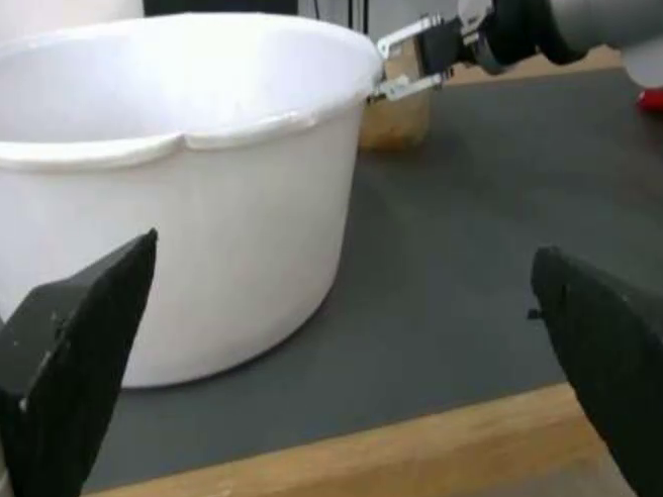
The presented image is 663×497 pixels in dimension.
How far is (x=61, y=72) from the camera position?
0.31 m

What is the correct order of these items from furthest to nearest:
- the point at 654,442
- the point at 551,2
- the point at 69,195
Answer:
1. the point at 551,2
2. the point at 69,195
3. the point at 654,442

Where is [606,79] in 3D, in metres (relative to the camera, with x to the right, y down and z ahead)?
(0.327, -0.151, 0.601)

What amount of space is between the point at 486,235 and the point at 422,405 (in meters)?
0.13

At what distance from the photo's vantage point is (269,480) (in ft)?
0.61

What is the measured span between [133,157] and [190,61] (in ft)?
0.67

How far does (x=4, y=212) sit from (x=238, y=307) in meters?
0.09

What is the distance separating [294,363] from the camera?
9.01 inches

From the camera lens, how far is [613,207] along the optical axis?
0.35 meters

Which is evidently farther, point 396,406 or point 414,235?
point 414,235

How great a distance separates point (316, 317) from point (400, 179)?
156 mm

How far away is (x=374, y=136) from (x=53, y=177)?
0.29 metres

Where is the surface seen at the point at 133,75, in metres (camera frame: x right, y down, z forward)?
(-0.139, -0.091, 0.335)

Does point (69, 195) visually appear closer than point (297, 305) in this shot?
Yes

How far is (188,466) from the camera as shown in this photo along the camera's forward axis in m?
0.19

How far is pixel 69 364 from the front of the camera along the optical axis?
0.08m

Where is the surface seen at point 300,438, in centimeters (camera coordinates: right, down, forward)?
(-1.3, 5.8, 19.8)

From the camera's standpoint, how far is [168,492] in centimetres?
18.1

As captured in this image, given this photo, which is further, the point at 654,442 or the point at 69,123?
the point at 69,123

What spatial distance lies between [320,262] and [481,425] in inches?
3.54

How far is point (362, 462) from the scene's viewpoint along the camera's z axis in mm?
196

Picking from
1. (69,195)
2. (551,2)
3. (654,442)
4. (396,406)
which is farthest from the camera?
(551,2)

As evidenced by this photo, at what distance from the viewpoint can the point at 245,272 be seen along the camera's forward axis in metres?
0.20
